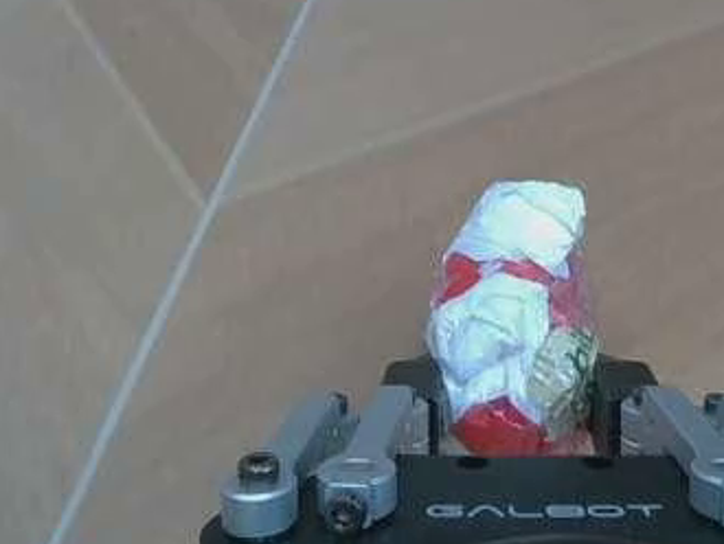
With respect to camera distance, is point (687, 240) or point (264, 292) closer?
point (264, 292)

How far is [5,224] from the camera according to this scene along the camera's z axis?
271 mm

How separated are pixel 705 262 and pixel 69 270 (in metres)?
0.206

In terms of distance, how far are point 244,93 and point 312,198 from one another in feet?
0.186

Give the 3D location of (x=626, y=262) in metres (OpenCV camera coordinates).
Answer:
(0.090, -0.003, 0.287)

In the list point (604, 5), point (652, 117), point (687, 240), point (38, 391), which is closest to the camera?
point (38, 391)

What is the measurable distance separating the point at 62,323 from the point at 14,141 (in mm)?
75

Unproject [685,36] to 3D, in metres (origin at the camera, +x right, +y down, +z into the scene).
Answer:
(0.149, -0.109, 0.375)

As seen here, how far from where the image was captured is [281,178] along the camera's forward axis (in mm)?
295

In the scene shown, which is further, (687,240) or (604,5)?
(604,5)

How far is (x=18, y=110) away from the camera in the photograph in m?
0.301

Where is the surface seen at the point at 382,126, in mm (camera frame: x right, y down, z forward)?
(8, -54, 315)

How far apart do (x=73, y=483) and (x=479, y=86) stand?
20.4cm

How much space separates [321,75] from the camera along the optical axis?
0.330 metres

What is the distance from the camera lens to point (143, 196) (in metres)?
0.283

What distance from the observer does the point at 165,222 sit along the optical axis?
0.278 m

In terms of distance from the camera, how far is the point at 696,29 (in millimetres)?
380

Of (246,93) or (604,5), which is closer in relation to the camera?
(246,93)

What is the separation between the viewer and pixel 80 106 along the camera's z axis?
305 millimetres

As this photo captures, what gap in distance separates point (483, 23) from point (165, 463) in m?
0.229

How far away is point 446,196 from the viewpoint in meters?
0.297

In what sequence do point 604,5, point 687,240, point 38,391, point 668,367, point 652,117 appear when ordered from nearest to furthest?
point 38,391 → point 668,367 → point 687,240 → point 652,117 → point 604,5

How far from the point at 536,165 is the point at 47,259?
0.545 feet
